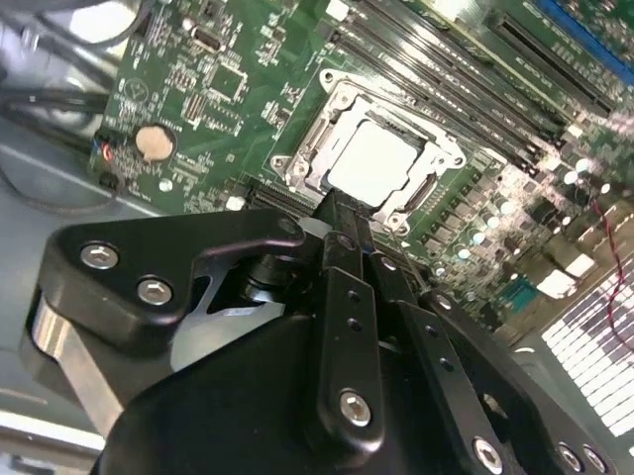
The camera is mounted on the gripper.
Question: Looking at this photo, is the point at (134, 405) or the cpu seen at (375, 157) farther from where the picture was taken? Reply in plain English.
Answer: It would be the cpu seen at (375, 157).

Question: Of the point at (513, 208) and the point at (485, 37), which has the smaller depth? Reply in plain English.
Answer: That would be the point at (485, 37).

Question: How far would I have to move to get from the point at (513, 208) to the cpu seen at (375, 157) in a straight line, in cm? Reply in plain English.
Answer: roughly 10.6 cm

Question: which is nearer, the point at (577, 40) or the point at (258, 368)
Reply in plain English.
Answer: Should be the point at (258, 368).

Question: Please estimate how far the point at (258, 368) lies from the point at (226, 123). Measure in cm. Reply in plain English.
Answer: Straight line: 17.8 cm.

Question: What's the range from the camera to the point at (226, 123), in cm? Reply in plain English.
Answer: It's roughly 22.2 cm from the lens.

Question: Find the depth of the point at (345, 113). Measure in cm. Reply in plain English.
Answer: Roughly 21.6 cm from the viewpoint.

